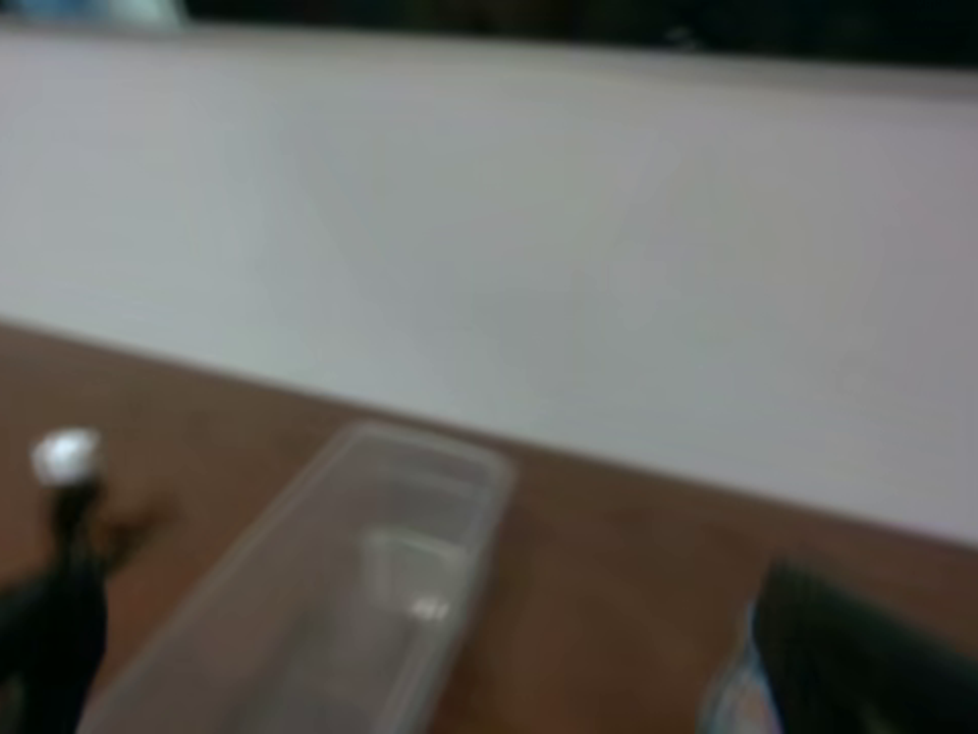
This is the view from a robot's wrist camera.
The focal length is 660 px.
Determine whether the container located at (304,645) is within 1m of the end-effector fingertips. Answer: yes
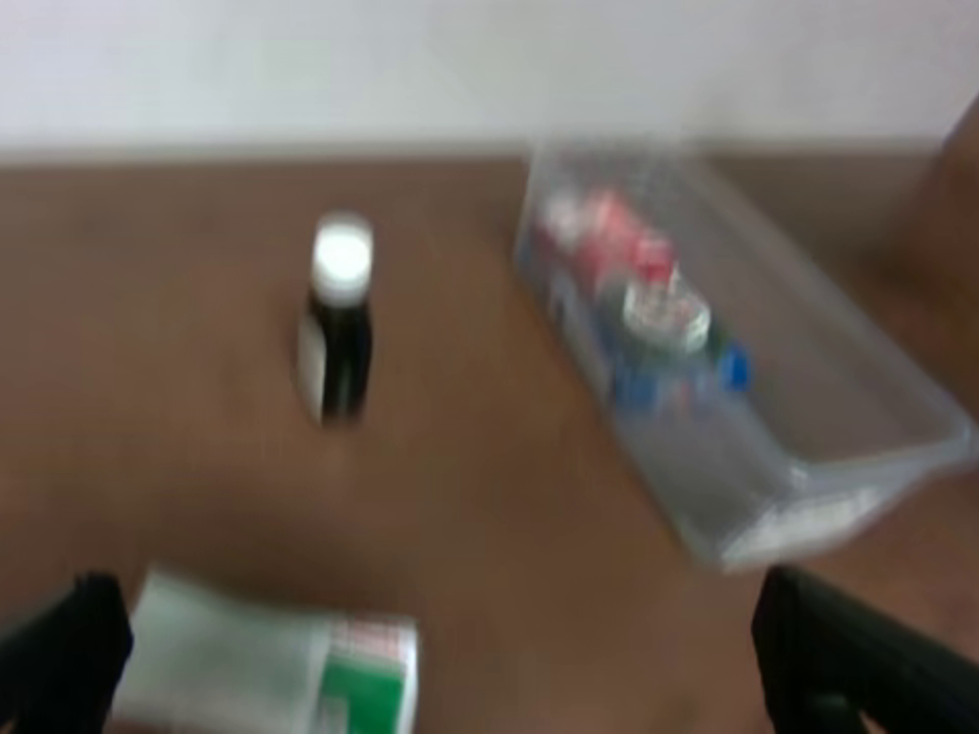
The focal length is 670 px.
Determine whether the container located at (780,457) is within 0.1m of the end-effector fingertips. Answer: no
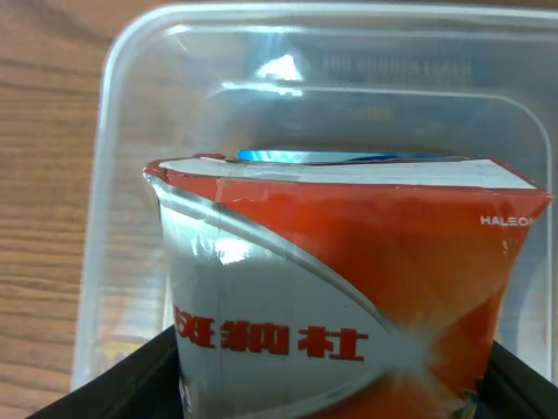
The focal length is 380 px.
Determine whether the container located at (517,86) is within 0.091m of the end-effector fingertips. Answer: no
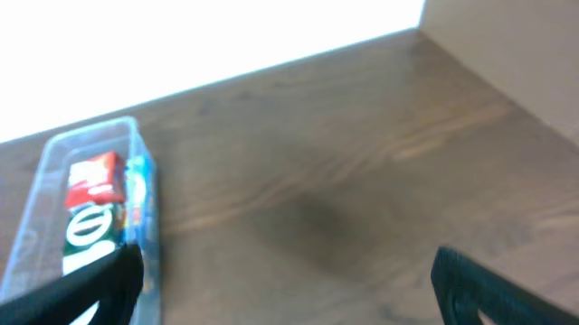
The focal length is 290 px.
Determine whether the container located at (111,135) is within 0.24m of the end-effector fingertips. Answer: no
